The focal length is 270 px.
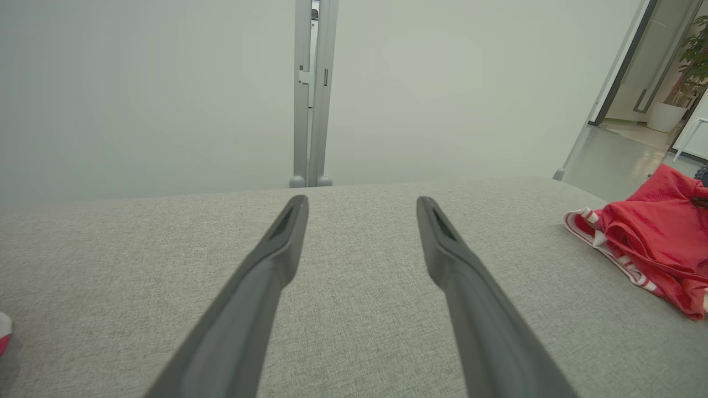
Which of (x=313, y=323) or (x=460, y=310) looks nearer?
(x=460, y=310)

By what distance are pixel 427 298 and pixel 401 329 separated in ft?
0.136

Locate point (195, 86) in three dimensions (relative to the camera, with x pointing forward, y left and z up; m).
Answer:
(0.538, 0.319, 0.209)

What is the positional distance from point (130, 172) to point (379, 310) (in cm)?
63.5

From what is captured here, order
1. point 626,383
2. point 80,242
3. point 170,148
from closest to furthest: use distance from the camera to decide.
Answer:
point 626,383 < point 80,242 < point 170,148

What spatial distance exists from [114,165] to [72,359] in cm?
54.4

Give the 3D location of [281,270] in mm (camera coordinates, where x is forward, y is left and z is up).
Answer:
(78, 21, -24)

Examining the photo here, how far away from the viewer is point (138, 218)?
0.943 ft

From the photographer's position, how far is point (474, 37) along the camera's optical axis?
2.184 feet

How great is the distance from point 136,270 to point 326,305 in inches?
6.44

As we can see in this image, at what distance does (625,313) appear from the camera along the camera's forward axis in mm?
248

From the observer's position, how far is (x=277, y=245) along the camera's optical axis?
0.079m

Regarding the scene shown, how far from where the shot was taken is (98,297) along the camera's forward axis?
0.636 feet

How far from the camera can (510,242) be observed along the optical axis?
0.322m

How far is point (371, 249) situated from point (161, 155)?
54.7 centimetres

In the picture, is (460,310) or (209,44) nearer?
(460,310)

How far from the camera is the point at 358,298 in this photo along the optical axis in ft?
0.733

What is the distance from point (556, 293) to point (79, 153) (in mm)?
820

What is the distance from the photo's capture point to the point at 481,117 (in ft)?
2.597

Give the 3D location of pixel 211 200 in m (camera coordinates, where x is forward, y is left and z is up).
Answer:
(0.337, 0.178, -0.014)

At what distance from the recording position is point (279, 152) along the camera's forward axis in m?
0.659

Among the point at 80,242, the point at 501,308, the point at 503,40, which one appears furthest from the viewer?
the point at 503,40
